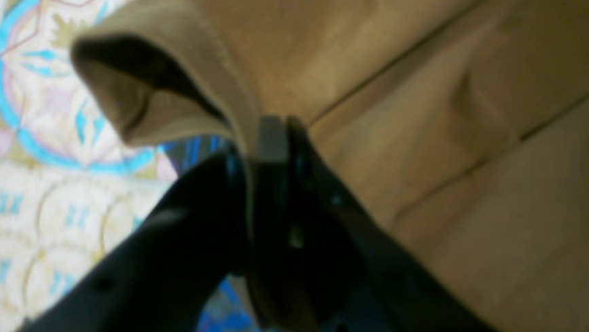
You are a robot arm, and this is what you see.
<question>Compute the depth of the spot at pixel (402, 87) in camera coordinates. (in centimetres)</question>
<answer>16.4 cm</answer>
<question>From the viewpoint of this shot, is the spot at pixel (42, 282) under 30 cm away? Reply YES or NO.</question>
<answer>YES</answer>
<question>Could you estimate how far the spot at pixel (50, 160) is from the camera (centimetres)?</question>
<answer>15.2 cm</answer>
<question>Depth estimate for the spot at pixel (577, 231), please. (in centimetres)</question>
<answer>17.9 cm</answer>
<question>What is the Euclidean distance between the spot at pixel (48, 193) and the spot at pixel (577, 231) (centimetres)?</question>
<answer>23.7 cm</answer>
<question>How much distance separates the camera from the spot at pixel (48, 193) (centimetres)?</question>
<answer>15.1 cm</answer>
